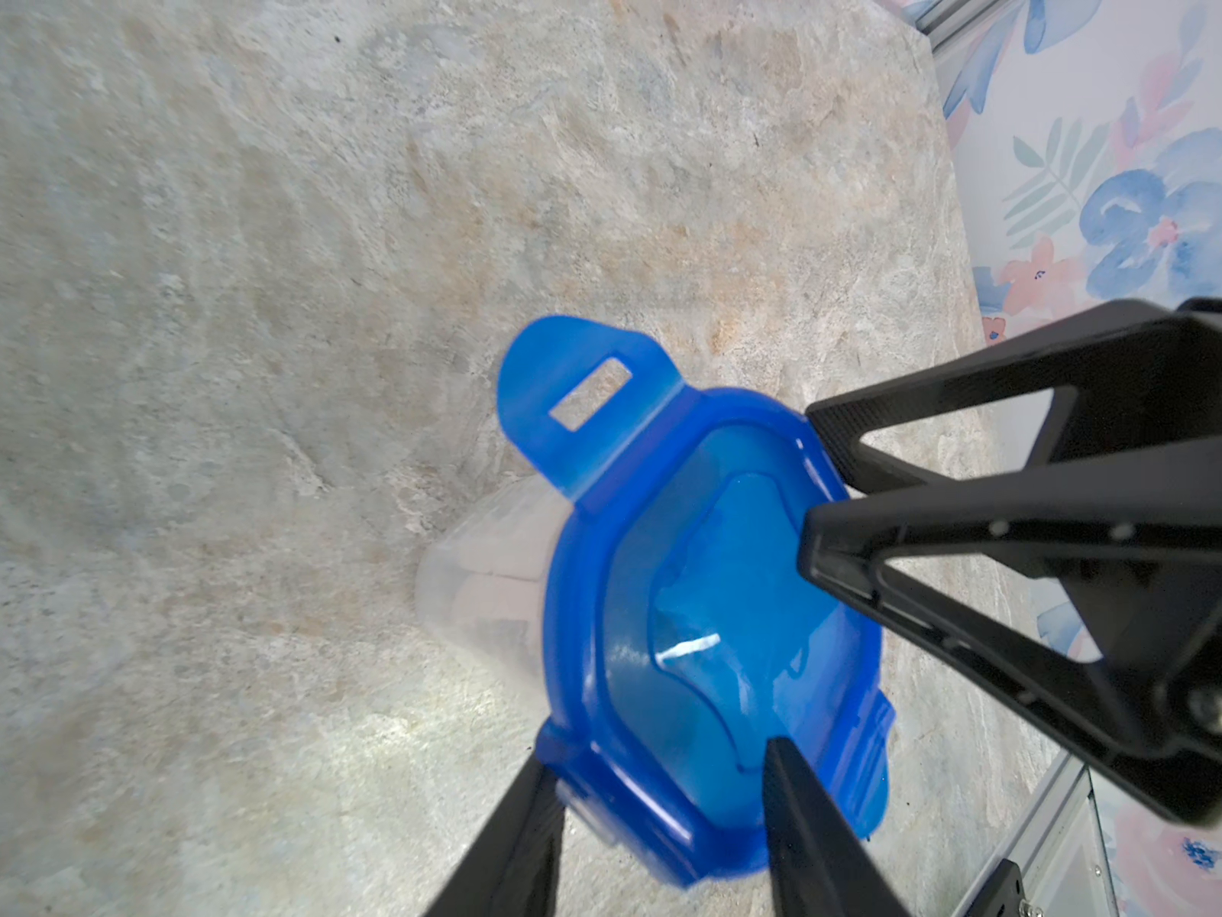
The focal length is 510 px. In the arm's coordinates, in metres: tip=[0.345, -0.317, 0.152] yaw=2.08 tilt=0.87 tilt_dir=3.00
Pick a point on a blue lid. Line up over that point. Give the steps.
Blue lid: pixel (705, 603)
Where the gripper would land: (667, 757)
Error right in the picture ≈ 0.007 m
Error up in the picture ≈ 0.026 m
Picture right, in the arm's axes = (cos(yaw), sin(yaw)) = (cos(2.08), sin(2.08)) = (-0.487, 0.873)
Picture up, in the arm's axes = (-sin(yaw), cos(yaw)) = (-0.873, -0.487)
Move = error right * picture right + error up * picture up = 0.007 * (-0.487, 0.873) + 0.026 * (-0.873, -0.487) = (-0.026, -0.007) m
Target = tip + move = (0.345, -0.317) + (-0.026, -0.007) = (0.319, -0.324) m
Length of the move = sqrt((-0.026)^2 + (-0.007)^2) = 0.027 m
Already lined up (within 0.02 m)? 0.027 >= 0.02, so no
